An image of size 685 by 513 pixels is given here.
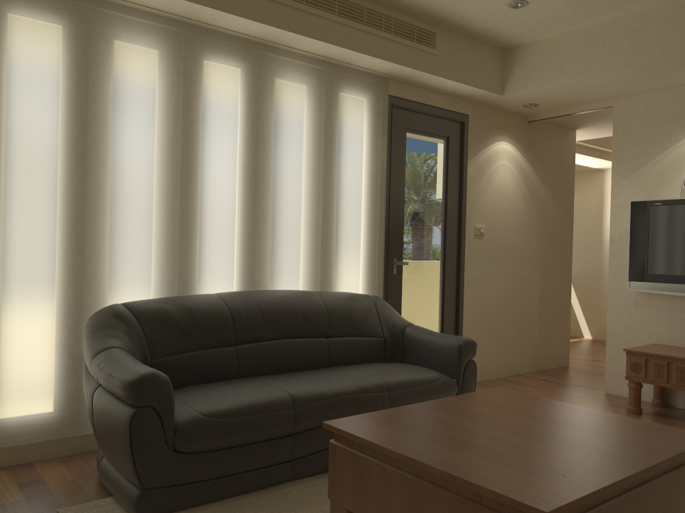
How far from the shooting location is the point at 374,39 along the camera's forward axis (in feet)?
14.0

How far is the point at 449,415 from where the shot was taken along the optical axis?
2597mm

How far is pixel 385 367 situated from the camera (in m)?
3.73

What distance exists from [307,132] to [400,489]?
2799mm

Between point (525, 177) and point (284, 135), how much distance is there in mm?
2886

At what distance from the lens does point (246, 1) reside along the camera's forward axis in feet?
11.9

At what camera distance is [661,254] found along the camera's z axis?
480cm

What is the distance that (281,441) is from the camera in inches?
117

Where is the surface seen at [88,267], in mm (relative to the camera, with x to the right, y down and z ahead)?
(-1438, 63, 3361)

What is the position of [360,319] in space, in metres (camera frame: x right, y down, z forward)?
(0.12, 0.44, 4.09)

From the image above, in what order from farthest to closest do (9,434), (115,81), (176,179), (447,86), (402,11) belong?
(447,86), (402,11), (176,179), (115,81), (9,434)

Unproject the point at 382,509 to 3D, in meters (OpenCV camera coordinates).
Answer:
(0.15, 0.94, 2.19)

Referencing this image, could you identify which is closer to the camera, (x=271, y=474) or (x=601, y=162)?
(x=271, y=474)

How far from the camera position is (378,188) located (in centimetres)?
471

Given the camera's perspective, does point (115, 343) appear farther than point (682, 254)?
No

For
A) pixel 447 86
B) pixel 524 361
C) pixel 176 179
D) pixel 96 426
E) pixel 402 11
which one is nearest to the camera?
pixel 96 426

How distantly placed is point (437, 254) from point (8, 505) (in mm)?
3680

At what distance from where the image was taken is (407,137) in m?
5.00

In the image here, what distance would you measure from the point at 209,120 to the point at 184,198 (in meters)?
0.54

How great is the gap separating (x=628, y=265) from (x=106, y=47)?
4297 millimetres

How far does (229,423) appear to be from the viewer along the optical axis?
9.09ft

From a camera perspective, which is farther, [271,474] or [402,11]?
[402,11]

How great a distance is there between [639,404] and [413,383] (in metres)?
2.14
